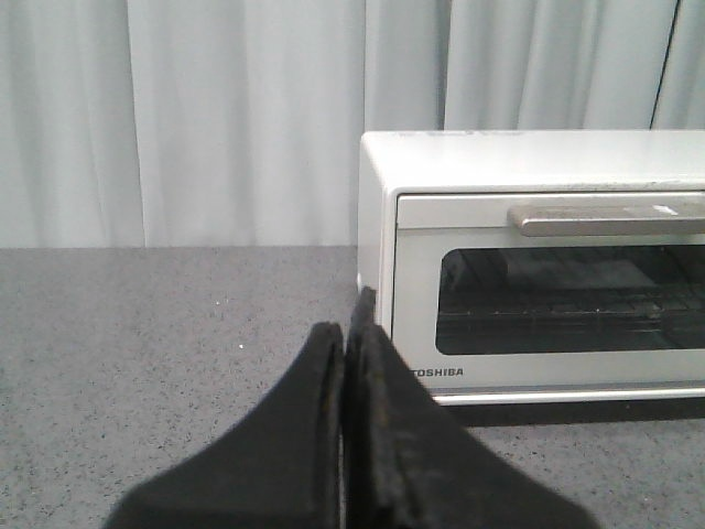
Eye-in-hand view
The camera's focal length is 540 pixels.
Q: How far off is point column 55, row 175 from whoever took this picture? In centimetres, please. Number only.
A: 75.0
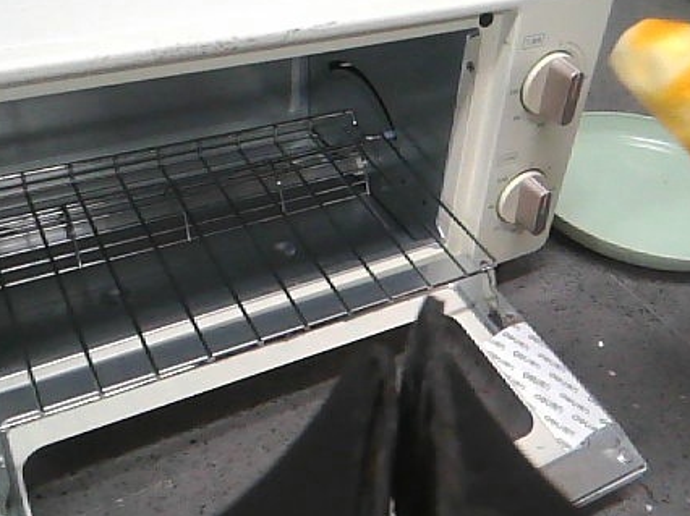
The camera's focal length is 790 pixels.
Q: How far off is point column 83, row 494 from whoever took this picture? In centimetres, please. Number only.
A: 39.1
